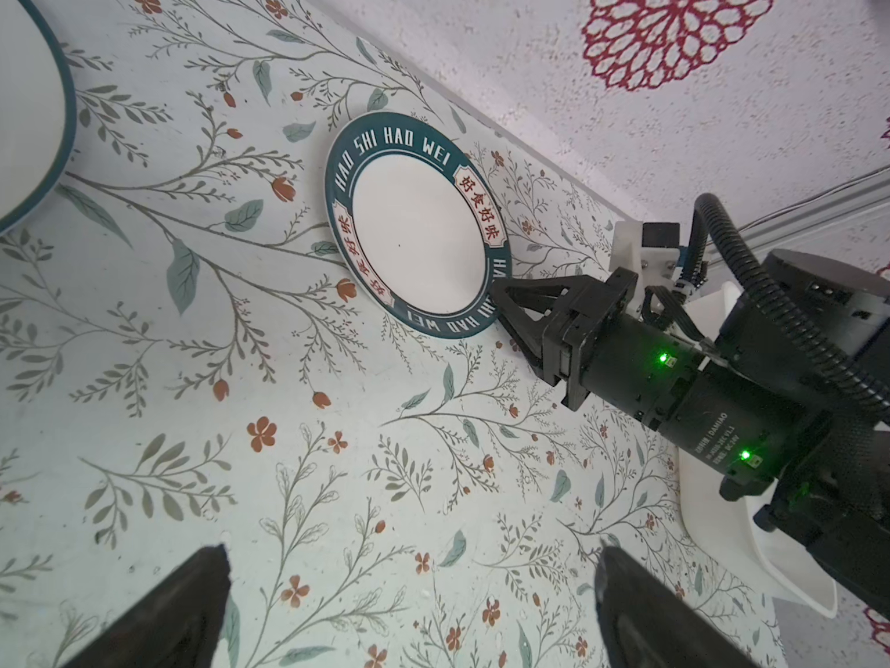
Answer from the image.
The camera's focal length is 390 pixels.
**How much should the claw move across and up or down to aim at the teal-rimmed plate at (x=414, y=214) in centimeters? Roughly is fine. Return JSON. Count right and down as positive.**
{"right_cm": 0, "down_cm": -3}

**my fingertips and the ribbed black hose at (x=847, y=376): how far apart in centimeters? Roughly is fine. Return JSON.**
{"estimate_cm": 19}

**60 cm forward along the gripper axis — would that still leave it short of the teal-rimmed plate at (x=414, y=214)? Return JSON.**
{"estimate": false}

